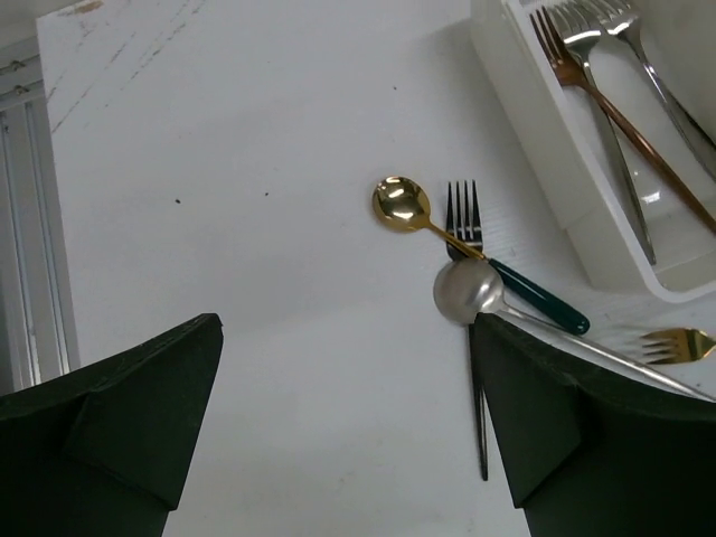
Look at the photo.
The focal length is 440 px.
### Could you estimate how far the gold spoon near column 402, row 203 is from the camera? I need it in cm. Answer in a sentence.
From the viewpoint of this photo, the gold spoon near column 402, row 203 is 32.8 cm away.

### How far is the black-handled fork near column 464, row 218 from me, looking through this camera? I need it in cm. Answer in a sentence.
The black-handled fork near column 464, row 218 is at a depth of 33.8 cm.

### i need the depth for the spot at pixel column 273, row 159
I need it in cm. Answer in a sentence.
The distance from the camera to the spot at pixel column 273, row 159 is 37.1 cm.

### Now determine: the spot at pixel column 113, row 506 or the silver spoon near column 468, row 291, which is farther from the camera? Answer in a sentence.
Ranking the spot at pixel column 113, row 506 and the silver spoon near column 468, row 291 by depth, the farther comes out as the silver spoon near column 468, row 291.

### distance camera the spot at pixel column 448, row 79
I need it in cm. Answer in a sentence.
In camera coordinates, the spot at pixel column 448, row 79 has a depth of 35.9 cm.

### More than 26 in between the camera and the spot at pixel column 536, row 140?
no

